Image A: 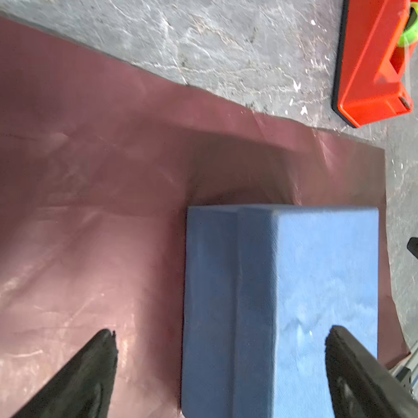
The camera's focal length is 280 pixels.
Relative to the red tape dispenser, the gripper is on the left.
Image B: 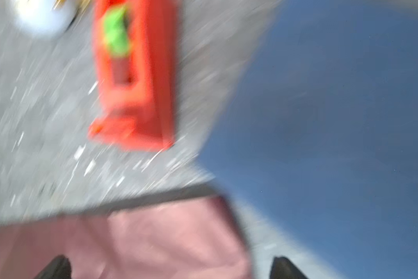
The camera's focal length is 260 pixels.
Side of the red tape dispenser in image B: left.
